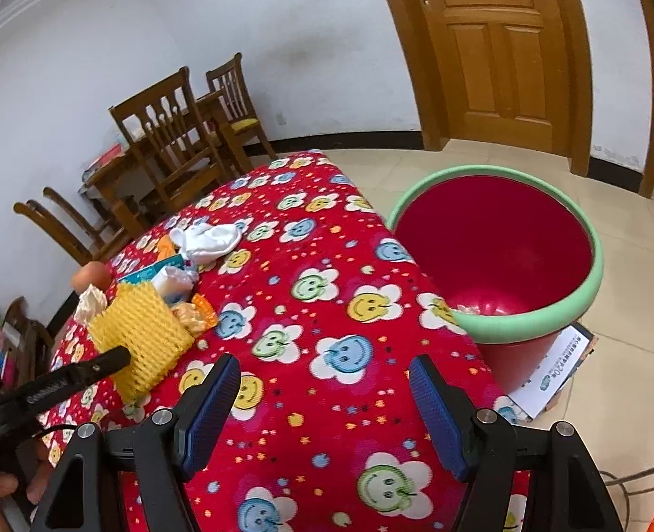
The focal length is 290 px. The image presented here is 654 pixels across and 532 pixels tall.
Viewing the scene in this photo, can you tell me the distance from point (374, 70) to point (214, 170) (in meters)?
1.055

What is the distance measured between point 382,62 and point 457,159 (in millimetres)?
696

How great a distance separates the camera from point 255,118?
164.2cm

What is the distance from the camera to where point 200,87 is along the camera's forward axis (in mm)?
2196

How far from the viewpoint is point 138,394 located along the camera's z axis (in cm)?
18.4

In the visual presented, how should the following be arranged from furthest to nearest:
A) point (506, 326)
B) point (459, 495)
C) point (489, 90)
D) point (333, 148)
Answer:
point (333, 148) > point (489, 90) > point (506, 326) > point (459, 495)

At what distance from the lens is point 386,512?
0.098 meters

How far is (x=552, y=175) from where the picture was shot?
3.539 feet

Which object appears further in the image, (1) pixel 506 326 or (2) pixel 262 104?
(2) pixel 262 104

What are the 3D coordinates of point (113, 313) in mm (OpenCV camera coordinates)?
(-187, 39, 201)

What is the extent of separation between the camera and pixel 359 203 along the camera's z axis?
298mm

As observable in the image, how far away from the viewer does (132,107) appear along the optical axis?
0.842 metres

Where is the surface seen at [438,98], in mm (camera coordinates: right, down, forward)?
(646, -991, 1406)

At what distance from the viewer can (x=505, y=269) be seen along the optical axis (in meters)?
0.384

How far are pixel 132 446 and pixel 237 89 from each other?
2.055 metres

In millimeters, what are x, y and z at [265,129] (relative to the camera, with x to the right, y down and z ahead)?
(-514, -1164, 2225)

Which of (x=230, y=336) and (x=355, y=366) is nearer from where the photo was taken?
(x=355, y=366)

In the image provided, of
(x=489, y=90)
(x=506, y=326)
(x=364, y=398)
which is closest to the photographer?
(x=364, y=398)

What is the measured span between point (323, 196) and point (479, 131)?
1.619 meters

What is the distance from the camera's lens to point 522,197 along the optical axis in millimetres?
303

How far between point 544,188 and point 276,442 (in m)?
0.377

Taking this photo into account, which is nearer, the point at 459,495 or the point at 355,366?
the point at 459,495
